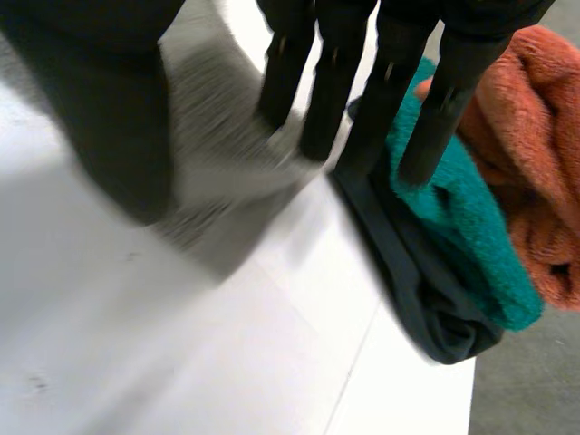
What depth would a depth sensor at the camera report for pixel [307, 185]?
About 25.5 cm
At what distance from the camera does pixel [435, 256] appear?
About 24.4 cm
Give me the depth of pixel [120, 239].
About 15.5 cm
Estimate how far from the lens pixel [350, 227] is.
About 26.8 cm
